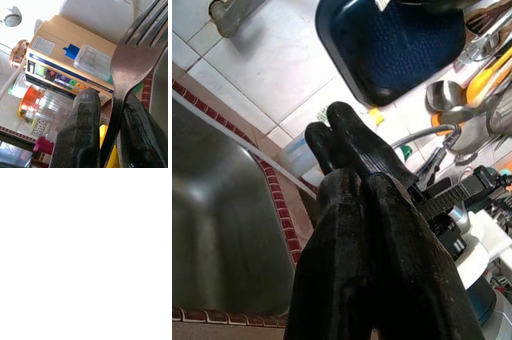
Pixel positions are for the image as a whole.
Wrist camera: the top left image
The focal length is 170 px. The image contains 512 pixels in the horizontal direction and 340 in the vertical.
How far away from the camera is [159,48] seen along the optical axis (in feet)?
0.28

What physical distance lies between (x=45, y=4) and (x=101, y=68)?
286mm

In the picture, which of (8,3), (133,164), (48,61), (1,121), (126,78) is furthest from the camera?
(1,121)

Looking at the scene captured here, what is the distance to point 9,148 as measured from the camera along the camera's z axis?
93.4 centimetres

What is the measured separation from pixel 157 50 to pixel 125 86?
0.083 feet

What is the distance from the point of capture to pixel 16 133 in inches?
36.47

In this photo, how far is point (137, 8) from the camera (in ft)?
1.37

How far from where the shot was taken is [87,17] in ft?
1.62

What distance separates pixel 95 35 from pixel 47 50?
0.16 metres

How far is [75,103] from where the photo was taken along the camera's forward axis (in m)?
0.08

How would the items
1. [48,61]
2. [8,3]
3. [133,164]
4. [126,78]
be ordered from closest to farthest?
[133,164] → [126,78] → [48,61] → [8,3]

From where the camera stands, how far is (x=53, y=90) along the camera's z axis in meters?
0.56

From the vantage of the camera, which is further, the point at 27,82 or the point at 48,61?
the point at 27,82

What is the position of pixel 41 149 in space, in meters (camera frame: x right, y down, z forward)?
(-0.192, 0.298, 0.776)

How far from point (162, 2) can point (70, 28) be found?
0.40m

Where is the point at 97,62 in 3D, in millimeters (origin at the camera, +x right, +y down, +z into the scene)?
(32, -49, 380)

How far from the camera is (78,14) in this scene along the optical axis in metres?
0.49

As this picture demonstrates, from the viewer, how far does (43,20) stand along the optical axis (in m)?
0.57

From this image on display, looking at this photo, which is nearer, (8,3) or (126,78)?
(126,78)

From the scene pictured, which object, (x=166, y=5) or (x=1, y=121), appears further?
(x=1, y=121)

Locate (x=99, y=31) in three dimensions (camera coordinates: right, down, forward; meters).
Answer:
(0.049, -0.162, 0.521)

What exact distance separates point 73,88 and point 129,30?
41.0 centimetres

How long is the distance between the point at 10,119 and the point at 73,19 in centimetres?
68.5
